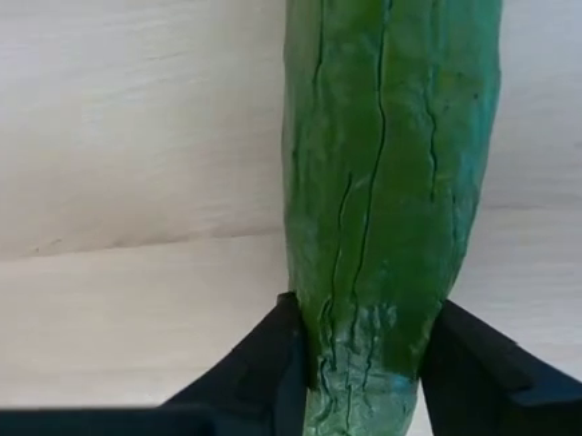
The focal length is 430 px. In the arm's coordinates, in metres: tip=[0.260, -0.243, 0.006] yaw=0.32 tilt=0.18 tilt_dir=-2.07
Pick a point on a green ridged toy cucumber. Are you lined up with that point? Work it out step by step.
Green ridged toy cucumber: at (392, 59)
Going straight down, the gripper lands at: (358, 315)
Error right in the image ≈ 0.002 m
Error up in the image ≈ 0.061 m
Image right, in the arm's axes = (cos(yaw), sin(yaw)) = (cos(0.32), sin(0.32)) = (0.949, 0.315)
Image up, in the arm's axes = (-sin(yaw), cos(yaw)) = (-0.315, 0.949)
Move = error right · image right + error up · image up = 0.002 · (0.949, 0.315) + 0.061 · (-0.315, 0.949) = (-0.017, 0.059) m
Target = tip + move = (0.260, -0.243) + (-0.017, 0.059) = (0.243, -0.184) m
Length of the move = √((-0.017)² + 0.059²) = 0.061 m
Lined up (within 0.02 m)? 0.061 ≥ 0.02, so no
